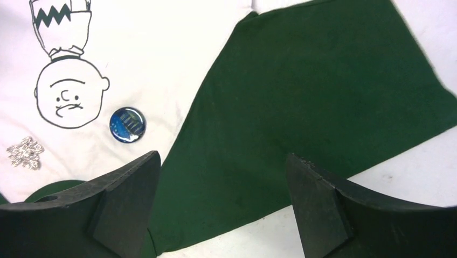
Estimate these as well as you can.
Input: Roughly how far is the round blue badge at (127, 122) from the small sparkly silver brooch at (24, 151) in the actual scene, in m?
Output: 0.151
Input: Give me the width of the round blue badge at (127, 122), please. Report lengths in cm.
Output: 4.5
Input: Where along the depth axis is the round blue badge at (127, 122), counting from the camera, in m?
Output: 0.280
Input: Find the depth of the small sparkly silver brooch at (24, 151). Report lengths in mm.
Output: 301
